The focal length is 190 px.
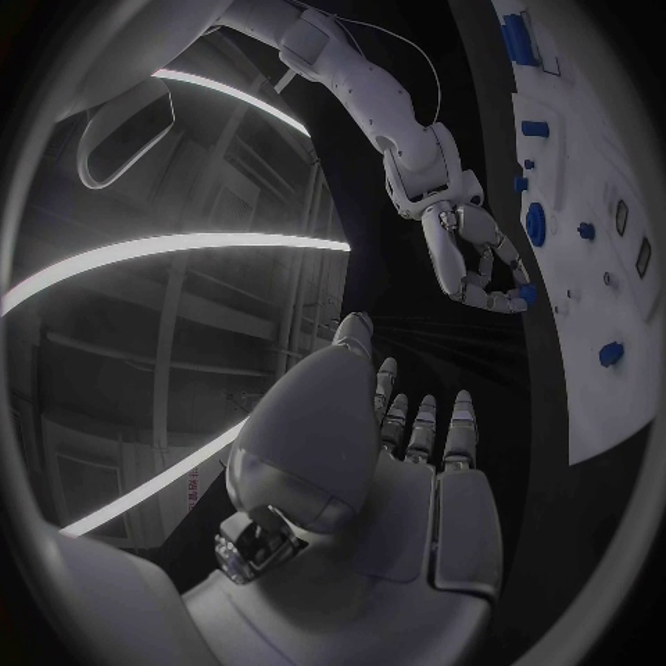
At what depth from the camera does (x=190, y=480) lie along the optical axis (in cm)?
164.8

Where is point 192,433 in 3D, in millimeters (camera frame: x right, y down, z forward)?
(-1864, 1050, 1876)

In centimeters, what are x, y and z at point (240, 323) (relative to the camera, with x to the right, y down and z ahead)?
(-114.2, -9.2, 209.3)

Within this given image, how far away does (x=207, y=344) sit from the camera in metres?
1.987

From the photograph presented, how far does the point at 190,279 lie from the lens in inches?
68.36

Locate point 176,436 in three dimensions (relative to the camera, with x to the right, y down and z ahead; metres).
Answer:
(-2.003, 1.048, 1.717)

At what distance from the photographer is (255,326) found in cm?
223.2

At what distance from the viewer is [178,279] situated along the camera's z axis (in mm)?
1534

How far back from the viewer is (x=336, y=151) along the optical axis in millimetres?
1282

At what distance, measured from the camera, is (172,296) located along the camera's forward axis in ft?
4.923

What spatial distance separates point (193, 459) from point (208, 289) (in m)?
1.509

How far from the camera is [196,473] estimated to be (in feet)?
5.623

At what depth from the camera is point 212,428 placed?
2.074m

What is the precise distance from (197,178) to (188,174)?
0.493 feet
